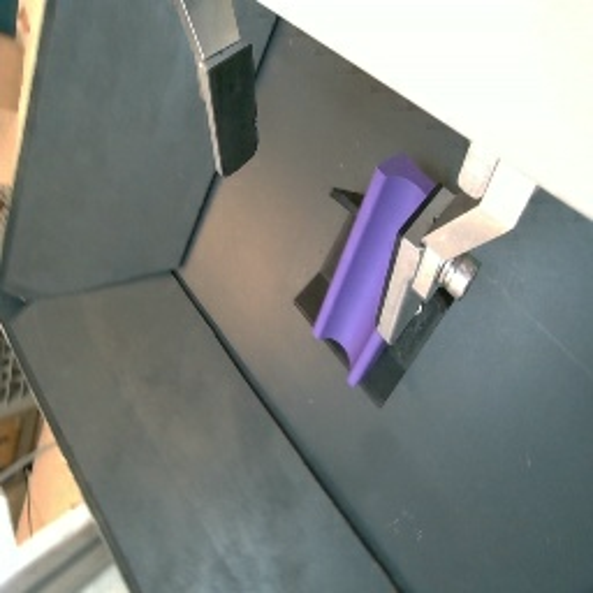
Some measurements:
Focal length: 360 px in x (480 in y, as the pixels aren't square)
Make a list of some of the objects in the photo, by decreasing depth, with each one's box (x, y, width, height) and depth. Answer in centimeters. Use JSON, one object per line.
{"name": "black plastic base", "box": [294, 190, 160, 215], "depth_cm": 36.1}
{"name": "purple plastic channel", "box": [313, 155, 122, 232], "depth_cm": 25.7}

